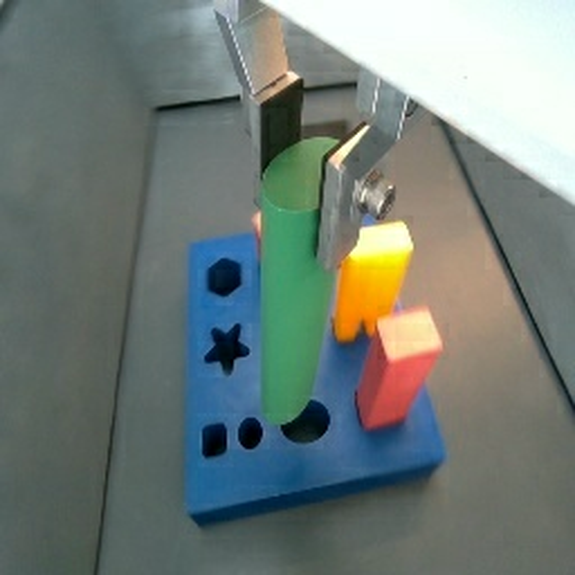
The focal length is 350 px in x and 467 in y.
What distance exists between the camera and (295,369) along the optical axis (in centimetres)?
20.7

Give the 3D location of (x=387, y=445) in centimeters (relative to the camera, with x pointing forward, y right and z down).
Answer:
(31.3, 9.5, 10.5)

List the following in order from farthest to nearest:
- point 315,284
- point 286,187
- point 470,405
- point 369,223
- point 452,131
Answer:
point 452,131
point 369,223
point 470,405
point 315,284
point 286,187

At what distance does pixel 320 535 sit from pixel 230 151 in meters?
0.443

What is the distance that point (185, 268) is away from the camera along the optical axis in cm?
47.3

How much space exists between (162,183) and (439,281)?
0.418 meters

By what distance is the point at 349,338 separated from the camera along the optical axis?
357mm

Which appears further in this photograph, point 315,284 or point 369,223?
point 369,223

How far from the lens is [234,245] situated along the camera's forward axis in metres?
0.422

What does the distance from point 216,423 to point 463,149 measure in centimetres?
48.6

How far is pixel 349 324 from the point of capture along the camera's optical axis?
341 mm

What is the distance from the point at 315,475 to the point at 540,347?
0.982 ft

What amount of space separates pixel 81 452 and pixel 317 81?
0.566 metres

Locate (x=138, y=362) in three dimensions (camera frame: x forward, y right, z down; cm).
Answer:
(41.3, -16.8, 6.4)

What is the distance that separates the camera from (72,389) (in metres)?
0.357

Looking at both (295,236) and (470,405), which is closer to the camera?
(295,236)

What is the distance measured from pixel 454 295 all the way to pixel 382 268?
20.3cm

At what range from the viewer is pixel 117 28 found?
1.987 ft

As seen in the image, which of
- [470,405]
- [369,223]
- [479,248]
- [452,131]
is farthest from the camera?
[452,131]

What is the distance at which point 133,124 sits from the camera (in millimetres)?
569

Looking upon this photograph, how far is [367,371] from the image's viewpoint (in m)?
0.290

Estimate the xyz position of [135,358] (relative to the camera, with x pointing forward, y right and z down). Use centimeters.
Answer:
(41.5, -17.2, 6.1)
